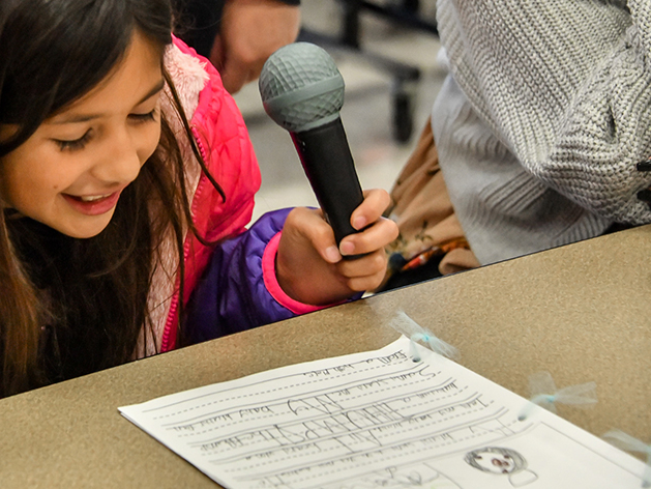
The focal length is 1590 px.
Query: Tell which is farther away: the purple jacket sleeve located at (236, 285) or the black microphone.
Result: My answer is the purple jacket sleeve.
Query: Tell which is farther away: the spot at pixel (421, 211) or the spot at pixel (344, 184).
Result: My answer is the spot at pixel (421, 211).
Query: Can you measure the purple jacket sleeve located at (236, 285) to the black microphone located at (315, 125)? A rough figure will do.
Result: roughly 22 centimeters
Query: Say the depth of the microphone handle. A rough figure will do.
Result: Somewhere near 97 centimeters.
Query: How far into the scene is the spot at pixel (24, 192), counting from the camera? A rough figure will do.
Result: It's 103 centimeters away.
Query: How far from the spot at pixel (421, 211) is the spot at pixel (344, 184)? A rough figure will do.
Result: It comes to 43 centimeters.
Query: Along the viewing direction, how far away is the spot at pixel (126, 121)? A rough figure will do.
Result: It's roughly 102 centimeters from the lens.
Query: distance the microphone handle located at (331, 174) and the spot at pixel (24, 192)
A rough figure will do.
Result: About 20 centimeters, straight-line.
